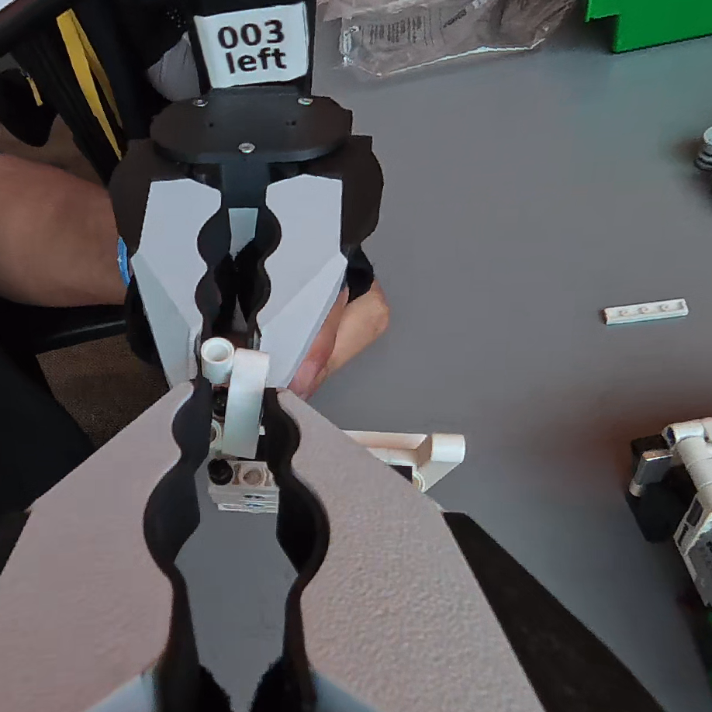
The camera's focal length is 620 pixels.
**Question:** Is the point at [428, 180] in front of the point at [312, 370], as seen from the camera?
**Answer:** No.

**Question:** how far away is the point at [125, 50] from the camera in this shot
(Unit: meters)
**Answer:** 1.052 m.

**Question:** Who's farther from the camera here, the point at [379, 82] or the point at [537, 192]?
**Answer:** The point at [379, 82].

**Question:** Depth reading at the point at [423, 257]? (Unit: meters)
**Answer:** 0.375 m.

**Question:** Does the point at [141, 705] fall at a range of less than 0.029 m from the camera?
**Answer:** No.

**Question:** How far from the point at [423, 257] is the point at [125, 50]? (Unit: meters)
**Answer:** 0.906 m.

**Question:** How far from the point at [379, 82] is the point at [537, 192]? (Unit: meters)
**Answer:** 0.171 m.

